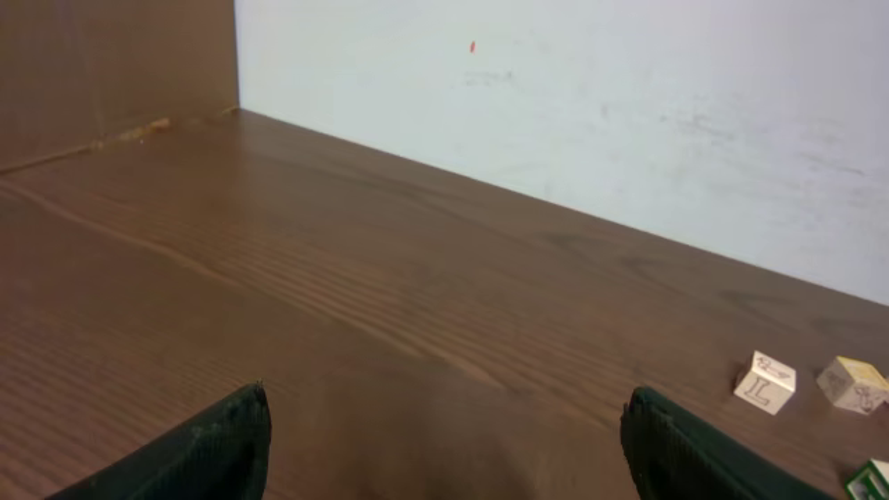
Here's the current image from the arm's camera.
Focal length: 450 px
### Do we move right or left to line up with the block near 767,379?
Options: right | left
right

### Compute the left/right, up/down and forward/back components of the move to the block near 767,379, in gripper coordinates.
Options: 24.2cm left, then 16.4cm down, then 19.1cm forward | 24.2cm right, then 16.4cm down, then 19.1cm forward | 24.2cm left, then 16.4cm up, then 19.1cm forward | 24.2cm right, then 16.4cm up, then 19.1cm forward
24.2cm right, then 16.4cm down, then 19.1cm forward

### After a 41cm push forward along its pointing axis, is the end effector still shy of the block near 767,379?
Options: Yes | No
No

